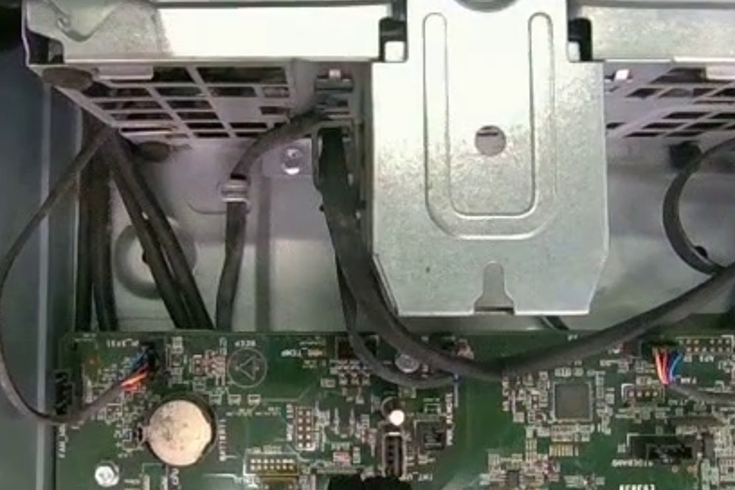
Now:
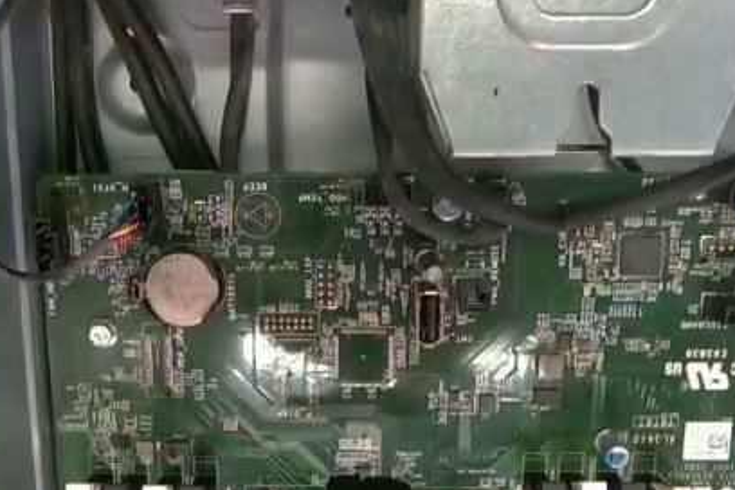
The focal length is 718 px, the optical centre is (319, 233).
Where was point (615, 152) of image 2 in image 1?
[517, 312]
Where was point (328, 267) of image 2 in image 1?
[307, 413]
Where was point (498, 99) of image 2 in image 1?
[429, 274]
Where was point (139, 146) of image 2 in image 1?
[146, 309]
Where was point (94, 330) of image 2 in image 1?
[99, 470]
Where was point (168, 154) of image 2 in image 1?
[171, 315]
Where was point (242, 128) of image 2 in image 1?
[234, 294]
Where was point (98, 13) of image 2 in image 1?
[119, 199]
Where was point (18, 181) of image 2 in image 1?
[45, 337]
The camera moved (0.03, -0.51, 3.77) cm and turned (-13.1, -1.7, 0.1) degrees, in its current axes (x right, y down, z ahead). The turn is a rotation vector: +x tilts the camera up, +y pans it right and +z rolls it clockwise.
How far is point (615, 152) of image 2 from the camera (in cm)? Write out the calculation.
In image 1: (517, 312)
Lens distortion: small
Without the rotation = (517, 312) rotated by (13.1, 1.7, -0.1) degrees = (540, 147)
Shift in x = 540 − 615 = -75 px
Pixels from centre = 540 − 319 = 221 px
Depth = (focal length × move right − pixels from centre × move ahead) / shift = (718 × 0.03 − 221 × 3.77) / (-75) = (21.54 − 833.17) / (-75) = -811.63 / (-75) = 10.8 cm
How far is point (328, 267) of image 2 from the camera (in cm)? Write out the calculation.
In image 1: (307, 413)
Lens distortion: small
Without the rotation = (307, 413) rotated by (13.1, 1.7, -0.1) degrees = (329, 245)
Shift in y = 245 − 267 = -22 px
Pixels from centre = 245 − 233 = 12 px
Depth = (focal length × move down − pixels from centre × move ahead) / shift = (718 × (-0.51) − 12 × 3.77) / (-22) = (-366.18 − 45.24) / (-22) = -411.42 / (-22) = 18.7 cm
